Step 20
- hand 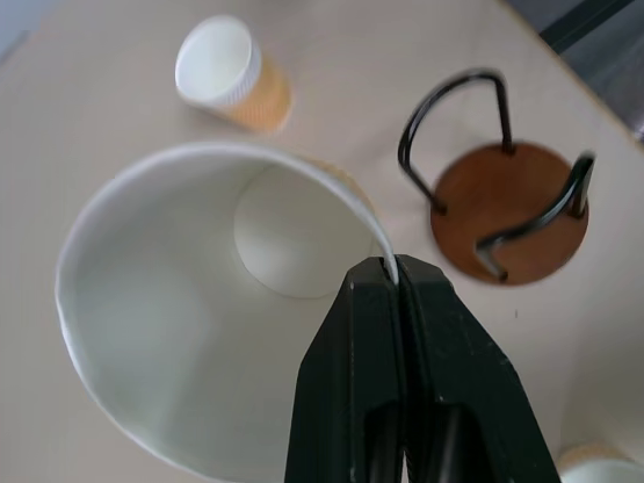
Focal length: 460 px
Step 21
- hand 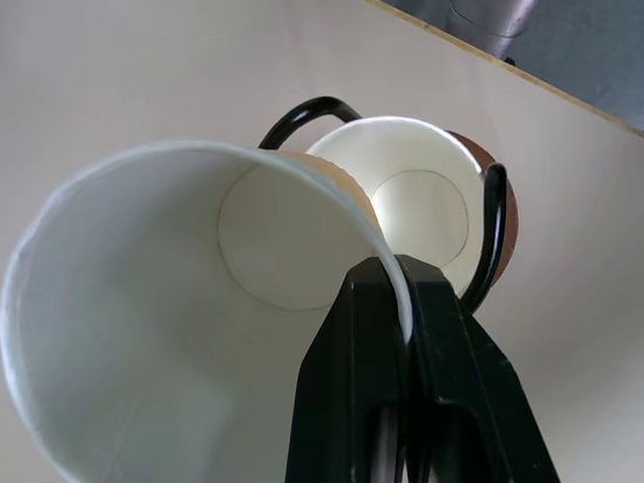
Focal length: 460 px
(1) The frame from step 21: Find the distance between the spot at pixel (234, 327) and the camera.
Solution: Approximately 131 millimetres.
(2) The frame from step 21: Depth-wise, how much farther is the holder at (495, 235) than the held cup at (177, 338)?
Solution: Approximately 27 millimetres.
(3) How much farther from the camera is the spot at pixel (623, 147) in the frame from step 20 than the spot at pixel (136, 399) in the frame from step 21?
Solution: 204 millimetres.
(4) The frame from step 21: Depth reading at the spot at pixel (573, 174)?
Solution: Approximately 234 millimetres.
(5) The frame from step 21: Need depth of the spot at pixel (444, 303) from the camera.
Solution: Approximately 70 millimetres.
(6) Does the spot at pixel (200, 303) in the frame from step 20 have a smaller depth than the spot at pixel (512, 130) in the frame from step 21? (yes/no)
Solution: Yes.
